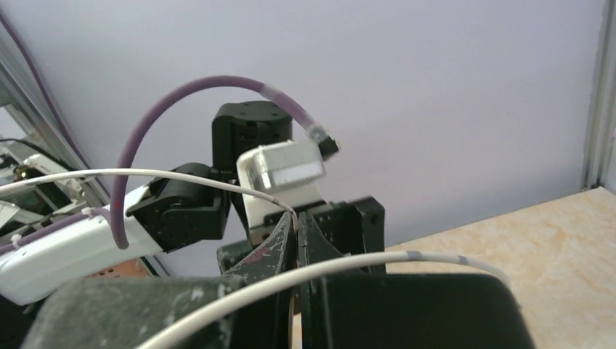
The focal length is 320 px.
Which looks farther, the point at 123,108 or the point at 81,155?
the point at 81,155

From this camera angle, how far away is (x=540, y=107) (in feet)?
2.042

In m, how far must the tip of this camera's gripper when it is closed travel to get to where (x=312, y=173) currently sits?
0.049

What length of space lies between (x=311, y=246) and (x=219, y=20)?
52.5 centimetres

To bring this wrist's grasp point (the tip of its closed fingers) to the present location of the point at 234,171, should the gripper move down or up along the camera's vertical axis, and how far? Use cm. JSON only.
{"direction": "up", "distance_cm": 2.5}

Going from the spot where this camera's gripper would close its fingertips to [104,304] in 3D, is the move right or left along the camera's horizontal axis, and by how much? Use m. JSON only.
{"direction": "left", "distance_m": 0.017}

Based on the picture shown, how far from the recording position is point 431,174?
26.89 inches

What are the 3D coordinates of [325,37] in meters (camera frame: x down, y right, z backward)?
(-0.240, 0.030, -0.540)

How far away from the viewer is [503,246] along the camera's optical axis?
614 millimetres

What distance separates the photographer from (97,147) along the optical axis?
23.99 inches

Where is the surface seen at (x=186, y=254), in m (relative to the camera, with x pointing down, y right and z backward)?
(0.186, -0.293, -0.753)

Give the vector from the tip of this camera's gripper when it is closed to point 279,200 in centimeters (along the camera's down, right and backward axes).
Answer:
(-0.4, -1.6, -6.9)

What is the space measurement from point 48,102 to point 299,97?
0.453 m

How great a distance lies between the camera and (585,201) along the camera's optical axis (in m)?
0.641

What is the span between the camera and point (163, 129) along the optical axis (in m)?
0.600

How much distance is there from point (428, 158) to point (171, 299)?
690 millimetres

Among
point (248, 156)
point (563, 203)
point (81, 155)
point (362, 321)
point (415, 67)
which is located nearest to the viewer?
point (362, 321)

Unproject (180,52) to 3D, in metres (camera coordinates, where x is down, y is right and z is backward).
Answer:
(-0.213, -0.220, -0.537)

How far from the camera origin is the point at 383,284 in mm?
34

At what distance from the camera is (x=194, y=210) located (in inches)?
10.91

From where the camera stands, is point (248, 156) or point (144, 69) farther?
point (144, 69)

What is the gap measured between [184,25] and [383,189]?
499 mm

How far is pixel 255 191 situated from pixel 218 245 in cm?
59.3

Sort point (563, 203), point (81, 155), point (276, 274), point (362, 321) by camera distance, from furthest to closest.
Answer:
1. point (563, 203)
2. point (81, 155)
3. point (276, 274)
4. point (362, 321)

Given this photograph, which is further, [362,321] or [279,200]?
[279,200]

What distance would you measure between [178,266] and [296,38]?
0.595 m

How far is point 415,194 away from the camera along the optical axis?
0.707 metres
